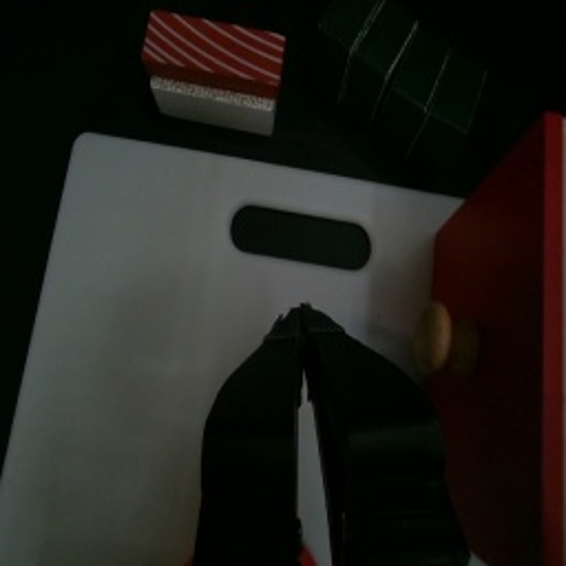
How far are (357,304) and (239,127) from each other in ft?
0.374

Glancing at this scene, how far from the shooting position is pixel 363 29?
210 millimetres

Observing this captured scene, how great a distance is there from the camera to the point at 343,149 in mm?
230

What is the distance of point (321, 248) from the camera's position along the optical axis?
8.37 inches

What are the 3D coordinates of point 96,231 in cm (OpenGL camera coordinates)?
(-11.1, 2.4, -20.6)

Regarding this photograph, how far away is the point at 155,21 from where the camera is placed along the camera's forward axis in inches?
8.10

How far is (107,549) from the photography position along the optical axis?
17.3 centimetres

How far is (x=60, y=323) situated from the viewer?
19.4cm

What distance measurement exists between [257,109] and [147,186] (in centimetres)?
7.7

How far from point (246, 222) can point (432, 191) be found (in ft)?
0.404

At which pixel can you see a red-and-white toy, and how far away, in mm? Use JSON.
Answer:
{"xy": [217, 65], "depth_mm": 203}

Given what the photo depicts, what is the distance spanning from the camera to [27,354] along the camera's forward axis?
192 mm

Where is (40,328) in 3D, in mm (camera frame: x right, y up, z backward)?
(-135, -19, -193)

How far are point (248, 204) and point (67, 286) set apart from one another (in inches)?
4.40

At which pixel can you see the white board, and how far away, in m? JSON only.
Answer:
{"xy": [158, 290], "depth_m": 0.201}

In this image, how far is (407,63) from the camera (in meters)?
0.209
